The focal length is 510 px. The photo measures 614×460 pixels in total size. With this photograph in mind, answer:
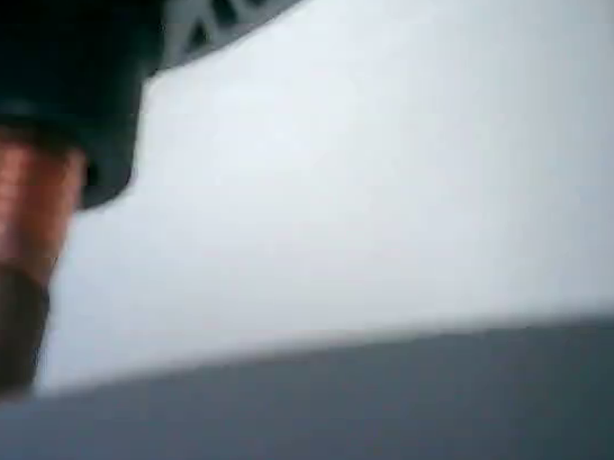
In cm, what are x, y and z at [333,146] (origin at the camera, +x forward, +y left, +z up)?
(35.2, -1.8, 5.8)

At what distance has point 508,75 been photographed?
34.4 cm

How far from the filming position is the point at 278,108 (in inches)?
14.18

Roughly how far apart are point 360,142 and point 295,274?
0.102 m

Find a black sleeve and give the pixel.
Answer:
[46, 64]

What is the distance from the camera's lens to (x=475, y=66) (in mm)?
347

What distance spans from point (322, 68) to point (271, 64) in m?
0.037

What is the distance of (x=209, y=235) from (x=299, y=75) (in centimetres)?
13.0

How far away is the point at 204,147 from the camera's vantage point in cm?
36.6

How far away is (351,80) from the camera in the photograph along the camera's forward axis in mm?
355

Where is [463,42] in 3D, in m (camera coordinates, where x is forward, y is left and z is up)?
(0.350, -0.108, 0.129)

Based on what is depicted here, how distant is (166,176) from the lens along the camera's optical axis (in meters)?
0.370

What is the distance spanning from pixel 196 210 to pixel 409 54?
0.186 m

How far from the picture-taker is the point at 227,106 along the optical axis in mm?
366

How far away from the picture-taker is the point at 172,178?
14.54 inches
